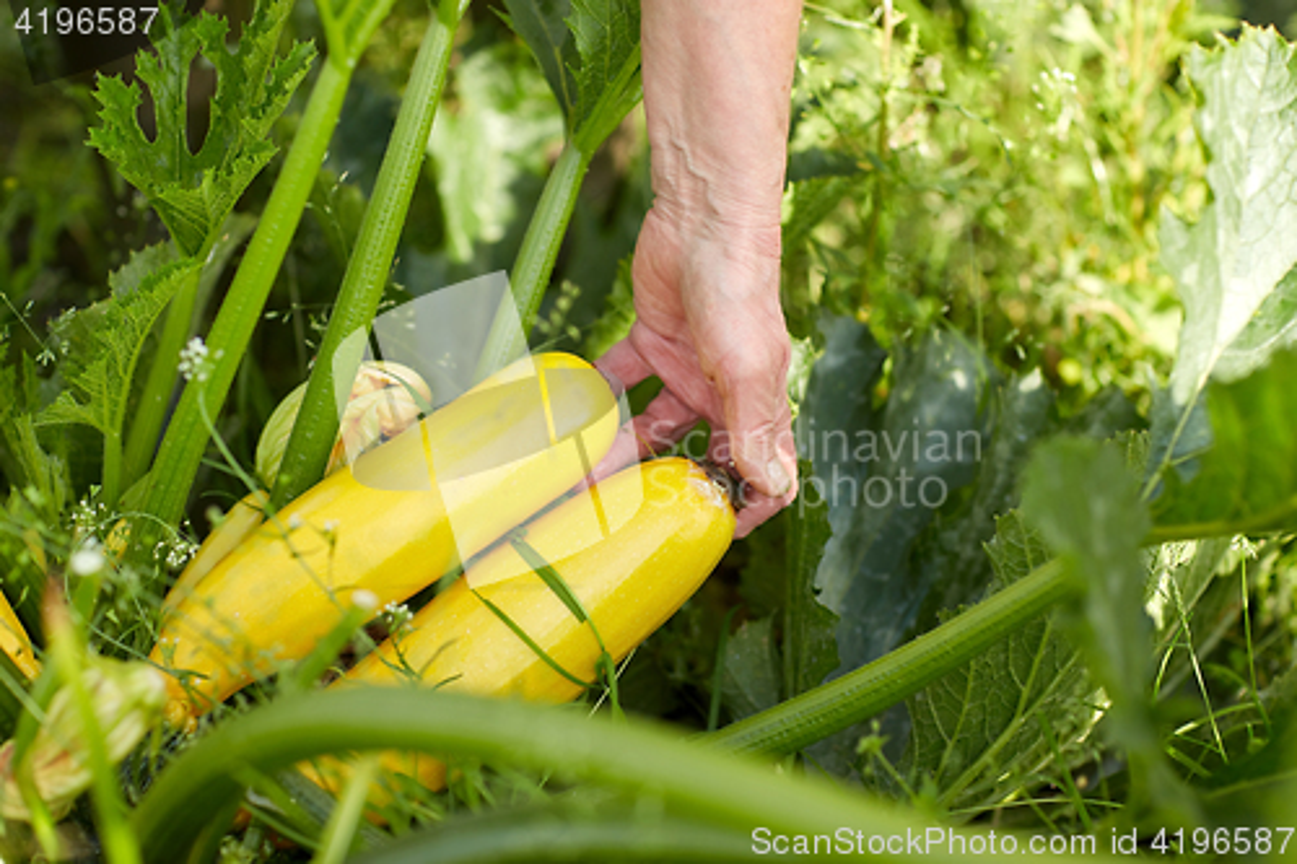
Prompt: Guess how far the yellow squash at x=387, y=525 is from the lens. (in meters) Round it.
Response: 0.58 meters.

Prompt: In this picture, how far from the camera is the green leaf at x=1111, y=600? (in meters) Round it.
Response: 0.38 meters.

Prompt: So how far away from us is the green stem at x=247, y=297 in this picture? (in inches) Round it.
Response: 22 inches.

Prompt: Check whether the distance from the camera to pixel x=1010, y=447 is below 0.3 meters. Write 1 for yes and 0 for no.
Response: 0

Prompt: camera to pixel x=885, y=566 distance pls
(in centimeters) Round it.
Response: 79 centimeters.

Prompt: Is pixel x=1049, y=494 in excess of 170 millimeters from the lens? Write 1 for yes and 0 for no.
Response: 1

